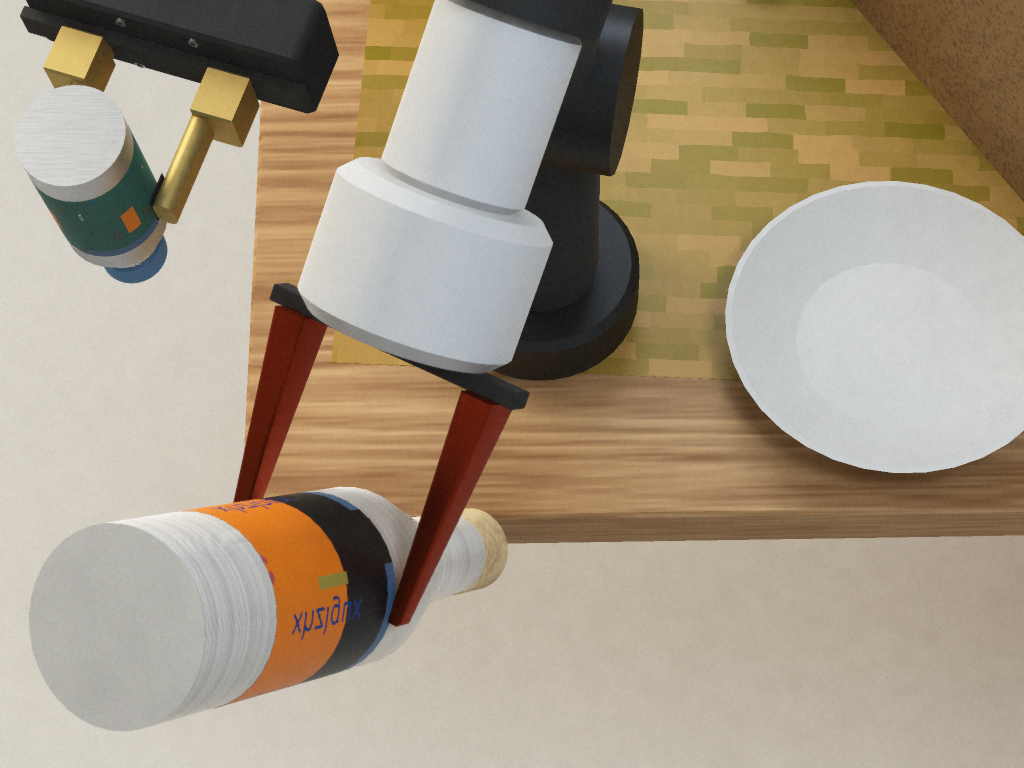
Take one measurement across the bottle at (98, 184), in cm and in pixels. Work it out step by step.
Physical size ≈ 4.4 cm
Edge pixels: (51, 212), (144, 158)
Size in the image = √((144 − 51)² + (212 − 158)²) = 108 px
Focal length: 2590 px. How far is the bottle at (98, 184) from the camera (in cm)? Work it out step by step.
Distance from the camera = focal length × physical size ÷ size in the image = 2590 × 4.4 ÷ 108 = 105.5 cm
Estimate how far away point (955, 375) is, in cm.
127.1
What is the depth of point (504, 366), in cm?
126.8
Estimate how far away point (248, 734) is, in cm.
212.3
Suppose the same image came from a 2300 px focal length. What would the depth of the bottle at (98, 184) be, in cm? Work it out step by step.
Distance from the camera = focal length × physical size ÷ size in the image = 2300 × 4.4 ÷ 108 = 93.7 cm
